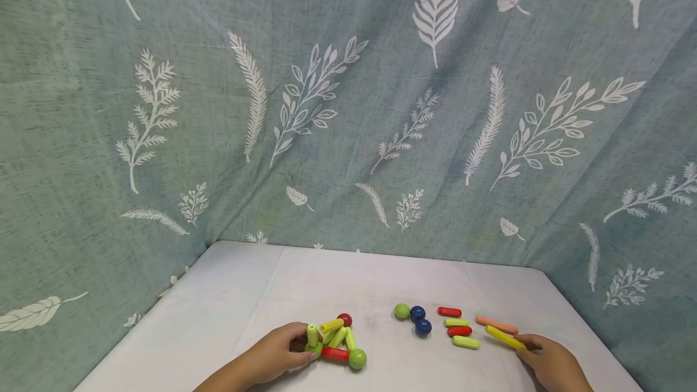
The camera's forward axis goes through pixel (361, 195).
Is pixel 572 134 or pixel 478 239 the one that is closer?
pixel 572 134

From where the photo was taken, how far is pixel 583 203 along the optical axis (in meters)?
0.655

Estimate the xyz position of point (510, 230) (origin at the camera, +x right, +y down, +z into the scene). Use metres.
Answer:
(0.434, 0.115, 0.768)

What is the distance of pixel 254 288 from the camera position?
650mm

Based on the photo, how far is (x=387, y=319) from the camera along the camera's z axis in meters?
0.596

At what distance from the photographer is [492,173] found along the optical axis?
0.701 meters

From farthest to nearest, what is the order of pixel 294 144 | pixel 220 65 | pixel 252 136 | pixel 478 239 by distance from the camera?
pixel 478 239
pixel 294 144
pixel 252 136
pixel 220 65

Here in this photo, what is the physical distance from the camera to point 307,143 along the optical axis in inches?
27.01

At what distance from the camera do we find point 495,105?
63.0 centimetres

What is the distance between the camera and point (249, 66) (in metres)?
0.544

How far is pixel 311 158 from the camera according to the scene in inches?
27.74

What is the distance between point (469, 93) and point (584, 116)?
0.271 meters

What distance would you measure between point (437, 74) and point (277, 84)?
0.361m

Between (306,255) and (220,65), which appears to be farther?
(306,255)

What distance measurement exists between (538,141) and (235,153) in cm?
74.6

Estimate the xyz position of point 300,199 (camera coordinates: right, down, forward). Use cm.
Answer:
(-17.5, 1.3, 74.9)

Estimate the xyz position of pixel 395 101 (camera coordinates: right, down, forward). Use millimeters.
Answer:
(80, -246, 621)

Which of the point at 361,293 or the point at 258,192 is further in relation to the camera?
the point at 258,192

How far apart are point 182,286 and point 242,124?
0.460 meters

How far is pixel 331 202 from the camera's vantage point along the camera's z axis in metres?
0.733

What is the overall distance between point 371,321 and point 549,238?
552 millimetres

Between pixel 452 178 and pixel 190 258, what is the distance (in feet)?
2.419

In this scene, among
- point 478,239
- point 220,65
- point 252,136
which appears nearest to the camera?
point 220,65
